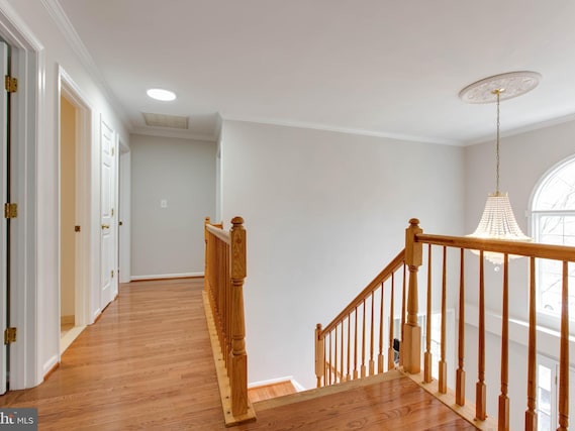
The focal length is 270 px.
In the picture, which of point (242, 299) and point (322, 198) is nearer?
point (242, 299)

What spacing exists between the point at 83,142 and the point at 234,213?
5.39ft

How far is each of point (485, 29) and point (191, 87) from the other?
2.42 metres

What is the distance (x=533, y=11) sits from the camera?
63.9 inches

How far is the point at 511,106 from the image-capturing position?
122 inches

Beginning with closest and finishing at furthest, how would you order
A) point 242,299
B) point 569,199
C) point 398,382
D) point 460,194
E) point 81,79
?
point 242,299
point 398,382
point 81,79
point 569,199
point 460,194

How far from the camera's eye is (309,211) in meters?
3.80

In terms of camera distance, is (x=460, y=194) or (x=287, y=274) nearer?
(x=287, y=274)

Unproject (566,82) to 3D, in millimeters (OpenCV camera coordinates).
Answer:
(2589, -1237, 2486)

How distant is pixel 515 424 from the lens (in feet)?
12.6

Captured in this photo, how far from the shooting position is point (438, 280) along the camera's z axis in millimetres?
4578

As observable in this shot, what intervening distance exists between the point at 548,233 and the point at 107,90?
5.67 meters

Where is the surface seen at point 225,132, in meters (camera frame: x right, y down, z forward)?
(-0.76, -1.03, 3.38)

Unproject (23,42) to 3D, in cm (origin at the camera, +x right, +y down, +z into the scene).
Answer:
(-140, -92, 147)

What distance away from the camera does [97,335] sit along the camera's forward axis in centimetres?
228

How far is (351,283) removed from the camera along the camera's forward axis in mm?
4014

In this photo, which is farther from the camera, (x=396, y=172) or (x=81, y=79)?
(x=396, y=172)

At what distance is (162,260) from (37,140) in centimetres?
298

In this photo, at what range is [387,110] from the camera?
324 cm

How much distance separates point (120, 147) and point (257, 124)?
1.89 m

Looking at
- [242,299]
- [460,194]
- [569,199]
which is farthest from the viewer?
[460,194]

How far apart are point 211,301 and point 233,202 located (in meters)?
1.29

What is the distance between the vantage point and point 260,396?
130 inches
